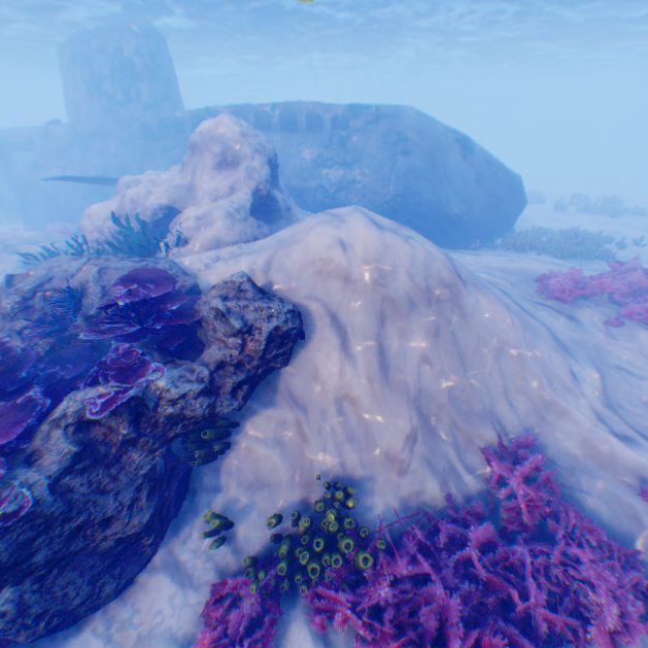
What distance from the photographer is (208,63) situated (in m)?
40.3

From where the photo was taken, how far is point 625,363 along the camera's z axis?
8104mm

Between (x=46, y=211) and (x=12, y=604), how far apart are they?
84.8ft

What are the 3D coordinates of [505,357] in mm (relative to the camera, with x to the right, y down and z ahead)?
(3499, 658, 6382)

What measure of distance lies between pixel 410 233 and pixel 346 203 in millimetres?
9205

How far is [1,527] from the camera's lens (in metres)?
3.51

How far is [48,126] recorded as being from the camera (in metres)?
22.2

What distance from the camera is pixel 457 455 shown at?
5806 millimetres

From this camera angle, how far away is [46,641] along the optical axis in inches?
166

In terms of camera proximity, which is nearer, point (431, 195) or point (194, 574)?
point (194, 574)

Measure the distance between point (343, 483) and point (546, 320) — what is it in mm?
7028

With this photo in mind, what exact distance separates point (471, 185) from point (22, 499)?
55.6 feet

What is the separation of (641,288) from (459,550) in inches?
405

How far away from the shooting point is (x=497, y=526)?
17.6 feet

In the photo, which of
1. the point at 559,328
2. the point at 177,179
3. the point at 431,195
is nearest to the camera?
the point at 559,328

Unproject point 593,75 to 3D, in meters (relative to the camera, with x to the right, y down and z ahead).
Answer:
(43.85, -40.35, 54.02)

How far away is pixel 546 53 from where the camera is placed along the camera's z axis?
37088 mm

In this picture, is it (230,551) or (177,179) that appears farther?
(177,179)

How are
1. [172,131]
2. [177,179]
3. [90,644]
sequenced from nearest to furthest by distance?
[90,644]
[177,179]
[172,131]

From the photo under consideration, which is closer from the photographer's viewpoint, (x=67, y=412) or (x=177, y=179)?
(x=67, y=412)

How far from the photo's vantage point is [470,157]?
579 inches

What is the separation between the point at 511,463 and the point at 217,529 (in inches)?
203

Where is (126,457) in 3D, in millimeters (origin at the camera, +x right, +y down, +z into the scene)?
(-2723, 1843, 4512)
